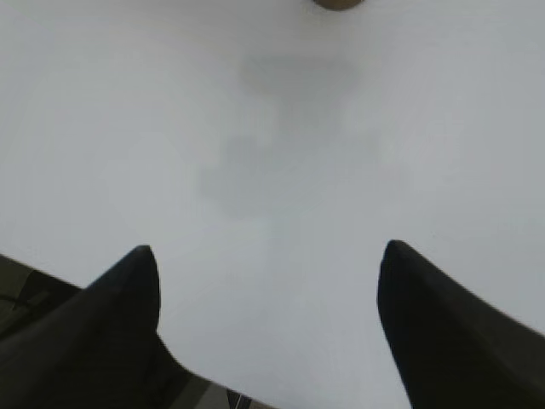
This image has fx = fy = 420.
How much distance separates the camera from the spot at pixel (220, 14)?
(A) 4.9 centimeters
(B) 16.8 centimeters
(C) 9.1 centimeters
(D) 30.9 centimeters
Answer:
(D)
How far is the spot at pixel (88, 26) located from the spot at pixel (438, 192)?
(A) 28.2 centimeters
(B) 15.5 centimeters
Answer:
(A)
Judging from the image, how far is the spot at pixel (271, 232) from the spot at pixel (318, 389)?
(A) 11.2 centimeters
(B) 16.1 centimeters
Answer:
(A)
Tell me the distance between the camera and the spot at pixel (226, 367).
(A) 41.6 centimeters
(B) 29.3 centimeters
Answer:
(B)
how far away is the spot at pixel (404, 214) from the camera in this shot
(A) 29.4 centimeters
(B) 50.9 centimeters
Answer:
(A)
The spot at pixel (271, 232) is how far from the camera?
(A) 29.8 centimeters
(B) 15.4 centimeters
(C) 57.6 centimeters
Answer:
(A)
What's the distance from my viewpoint to the spot at pixel (88, 26)?
(A) 105.1 centimeters
(B) 57.4 centimeters
(C) 31.3 centimeters
Answer:
(C)
What's the range from the camera to the spot at pixel (318, 389)?
(A) 54.2 centimeters
(B) 28.9 centimeters
(C) 15.4 centimeters
Answer:
(B)
